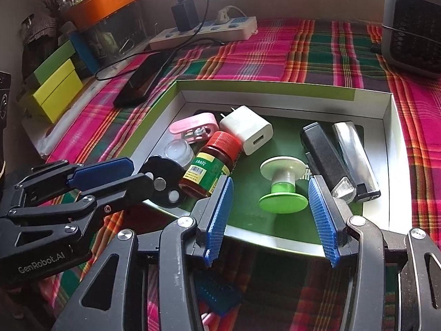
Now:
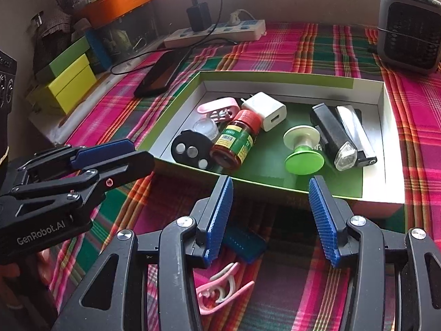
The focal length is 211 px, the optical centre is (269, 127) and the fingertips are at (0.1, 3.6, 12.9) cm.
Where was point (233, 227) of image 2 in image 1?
[206, 275]
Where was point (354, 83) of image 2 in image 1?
[356, 95]
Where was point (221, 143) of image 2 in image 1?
[189, 177]
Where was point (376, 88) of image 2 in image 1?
[382, 101]
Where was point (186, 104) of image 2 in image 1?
[161, 119]
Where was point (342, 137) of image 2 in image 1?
[338, 170]
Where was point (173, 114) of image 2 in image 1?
[145, 133]
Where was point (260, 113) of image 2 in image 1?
[240, 134]
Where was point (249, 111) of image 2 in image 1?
[226, 134]
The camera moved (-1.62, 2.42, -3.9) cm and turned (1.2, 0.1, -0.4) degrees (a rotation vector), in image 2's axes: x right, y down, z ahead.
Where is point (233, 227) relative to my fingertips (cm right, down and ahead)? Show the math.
In image 1: (206, 275)
Lens distortion: too large to triangulate
Depth ≈ 14.5 cm
Right of the camera ≈ -2.7 cm
Down from the camera ≈ 7.5 cm
Offset = (right, down, depth) - fingertips = (-2.7, 7.5, 14.5) - (0.1, 3.6, 12.9) = (-2.8, 3.9, 1.6) cm
Between the fingers? no
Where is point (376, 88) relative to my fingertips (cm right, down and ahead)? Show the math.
In image 1: (382, 101)
Lens distortion: too large to triangulate
Depth ≈ 21.8 cm
Right of the camera ≈ 12.4 cm
Down from the camera ≈ -4.5 cm
Offset = (right, down, depth) - fingertips = (12.4, -4.5, 21.8) - (0.1, 3.6, 12.9) = (12.3, -8.1, 8.9) cm
Between the fingers? no
